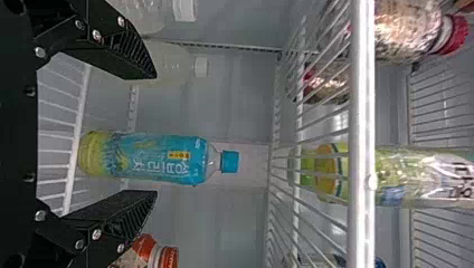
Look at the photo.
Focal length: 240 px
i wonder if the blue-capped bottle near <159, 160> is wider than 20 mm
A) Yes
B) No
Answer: A) Yes
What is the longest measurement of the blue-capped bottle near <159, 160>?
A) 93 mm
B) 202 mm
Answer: B) 202 mm
